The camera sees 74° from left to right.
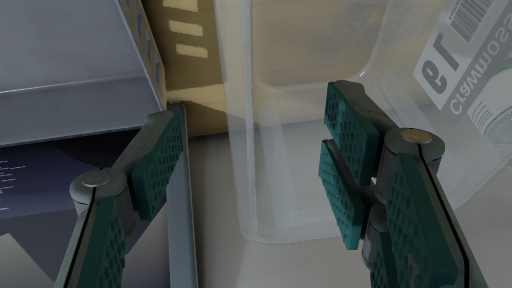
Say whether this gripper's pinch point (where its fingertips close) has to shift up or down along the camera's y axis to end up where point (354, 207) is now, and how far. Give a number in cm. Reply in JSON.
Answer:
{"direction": "down", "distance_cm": 1.8}

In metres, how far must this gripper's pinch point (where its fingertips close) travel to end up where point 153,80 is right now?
0.164

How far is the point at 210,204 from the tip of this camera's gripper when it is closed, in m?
0.250

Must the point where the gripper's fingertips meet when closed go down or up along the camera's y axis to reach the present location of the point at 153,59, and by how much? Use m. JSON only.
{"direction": "up", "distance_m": 0.072}

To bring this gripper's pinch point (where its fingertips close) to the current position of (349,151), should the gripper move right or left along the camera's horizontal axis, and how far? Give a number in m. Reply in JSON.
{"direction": "right", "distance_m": 0.031}

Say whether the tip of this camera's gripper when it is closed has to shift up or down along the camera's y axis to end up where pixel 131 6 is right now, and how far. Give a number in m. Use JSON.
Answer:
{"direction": "up", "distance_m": 0.098}

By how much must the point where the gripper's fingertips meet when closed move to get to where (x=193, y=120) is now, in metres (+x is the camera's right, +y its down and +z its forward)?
(-0.072, -0.030, 0.266)

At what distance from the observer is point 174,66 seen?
0.332m

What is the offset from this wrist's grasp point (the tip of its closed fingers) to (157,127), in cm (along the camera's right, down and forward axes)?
(-3.5, -0.8, -0.6)

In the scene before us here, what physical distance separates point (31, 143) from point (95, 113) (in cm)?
10.8

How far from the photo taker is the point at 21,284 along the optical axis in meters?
0.303

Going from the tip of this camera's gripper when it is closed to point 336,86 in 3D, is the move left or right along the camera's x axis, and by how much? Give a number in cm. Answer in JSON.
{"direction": "right", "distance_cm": 3.2}

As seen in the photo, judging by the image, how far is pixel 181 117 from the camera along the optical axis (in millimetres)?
356

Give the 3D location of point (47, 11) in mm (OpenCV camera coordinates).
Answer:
(-165, -105, 268)

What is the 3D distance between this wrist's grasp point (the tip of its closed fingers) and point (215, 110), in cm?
26.5

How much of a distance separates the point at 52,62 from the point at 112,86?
53mm

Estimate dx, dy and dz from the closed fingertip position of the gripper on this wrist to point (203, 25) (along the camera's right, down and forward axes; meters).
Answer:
(-0.045, -0.107, 0.170)

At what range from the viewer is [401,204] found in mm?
74

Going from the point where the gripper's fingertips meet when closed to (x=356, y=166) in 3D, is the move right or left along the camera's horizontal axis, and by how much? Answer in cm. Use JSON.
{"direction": "right", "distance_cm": 3.1}

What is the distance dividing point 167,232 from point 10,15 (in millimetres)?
221
